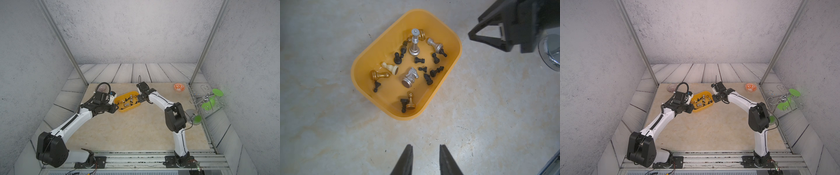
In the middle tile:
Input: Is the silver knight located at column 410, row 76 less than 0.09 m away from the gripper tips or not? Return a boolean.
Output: false
